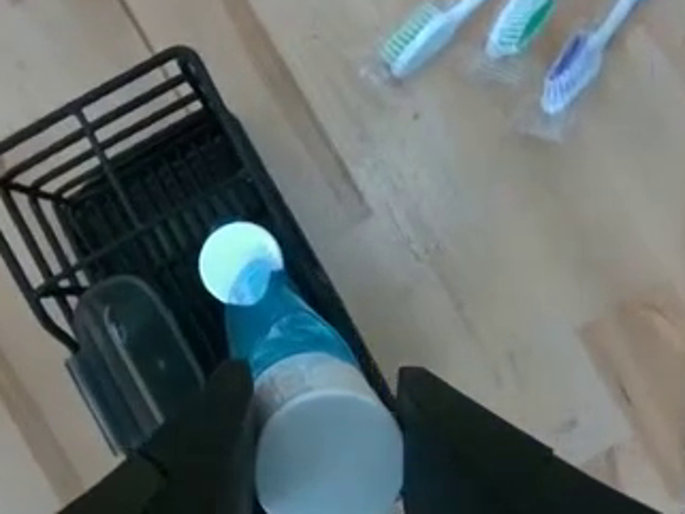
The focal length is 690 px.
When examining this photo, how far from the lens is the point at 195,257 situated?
0.900ft

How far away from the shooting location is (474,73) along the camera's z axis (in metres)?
0.290

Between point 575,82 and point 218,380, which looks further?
point 575,82

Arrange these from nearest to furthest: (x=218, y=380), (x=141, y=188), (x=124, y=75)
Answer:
1. (x=218, y=380)
2. (x=124, y=75)
3. (x=141, y=188)

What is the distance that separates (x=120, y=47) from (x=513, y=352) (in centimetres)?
20.6

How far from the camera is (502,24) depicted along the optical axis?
28.4cm

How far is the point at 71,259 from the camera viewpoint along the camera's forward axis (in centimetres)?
28.2

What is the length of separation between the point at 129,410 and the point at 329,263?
0.117 meters

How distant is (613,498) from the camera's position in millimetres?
68

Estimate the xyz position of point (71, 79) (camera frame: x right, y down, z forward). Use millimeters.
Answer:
(-115, -75, 282)

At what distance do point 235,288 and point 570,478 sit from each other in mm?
120

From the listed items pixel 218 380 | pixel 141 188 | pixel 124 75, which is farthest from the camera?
pixel 141 188

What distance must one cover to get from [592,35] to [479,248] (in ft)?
0.309

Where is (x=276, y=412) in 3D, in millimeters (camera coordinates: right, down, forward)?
(-9, 21, 93)

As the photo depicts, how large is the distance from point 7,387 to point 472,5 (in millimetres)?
248

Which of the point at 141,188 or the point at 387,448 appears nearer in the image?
the point at 387,448

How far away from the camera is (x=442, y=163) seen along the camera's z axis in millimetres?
289

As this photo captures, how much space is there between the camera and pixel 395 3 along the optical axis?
0.951 feet

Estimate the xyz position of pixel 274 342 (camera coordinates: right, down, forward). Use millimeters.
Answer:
(-13, 16, 127)

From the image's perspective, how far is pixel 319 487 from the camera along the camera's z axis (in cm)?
9.5

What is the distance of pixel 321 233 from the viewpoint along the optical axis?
286 mm

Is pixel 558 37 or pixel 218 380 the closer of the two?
pixel 218 380
